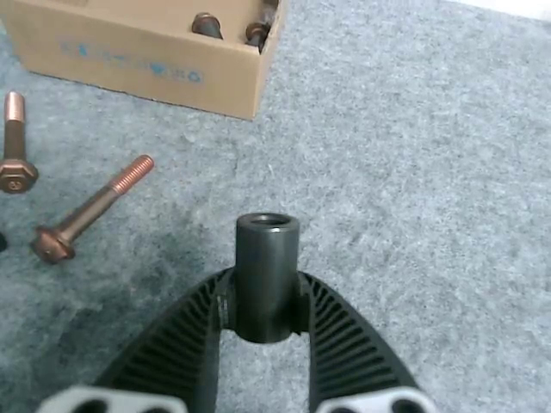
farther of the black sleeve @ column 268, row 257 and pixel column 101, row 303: pixel column 101, row 303
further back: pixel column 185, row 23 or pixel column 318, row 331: pixel column 185, row 23
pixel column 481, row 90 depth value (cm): 31
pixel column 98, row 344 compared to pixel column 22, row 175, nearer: pixel column 98, row 344
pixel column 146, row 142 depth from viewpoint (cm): 23
